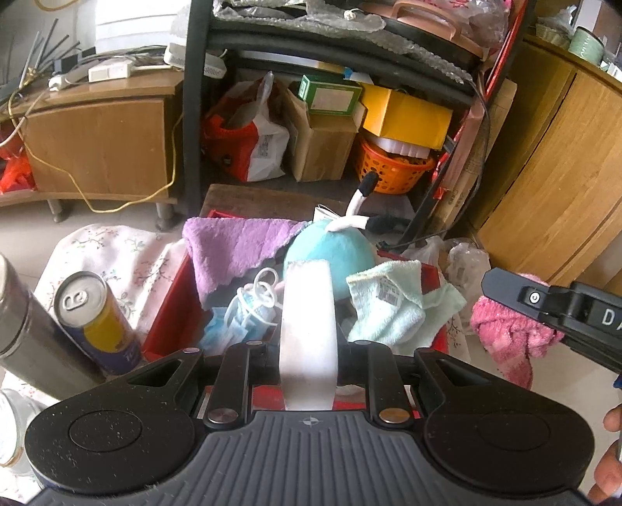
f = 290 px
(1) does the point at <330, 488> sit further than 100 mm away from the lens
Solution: no
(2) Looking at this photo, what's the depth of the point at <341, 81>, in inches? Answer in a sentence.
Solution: The point at <341, 81> sits 22.7 in from the camera.
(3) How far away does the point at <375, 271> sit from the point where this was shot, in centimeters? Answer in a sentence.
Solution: The point at <375, 271> has a depth from the camera of 21.4 cm.
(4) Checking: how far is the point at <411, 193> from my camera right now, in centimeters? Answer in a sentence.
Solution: From where the picture was taken, the point at <411, 193> is about 79.4 cm away.
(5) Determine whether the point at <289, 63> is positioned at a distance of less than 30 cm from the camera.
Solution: no
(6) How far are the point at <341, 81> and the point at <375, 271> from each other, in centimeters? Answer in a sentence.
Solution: The Euclidean distance from the point at <341, 81> to the point at <375, 271> measures 55.5 cm.
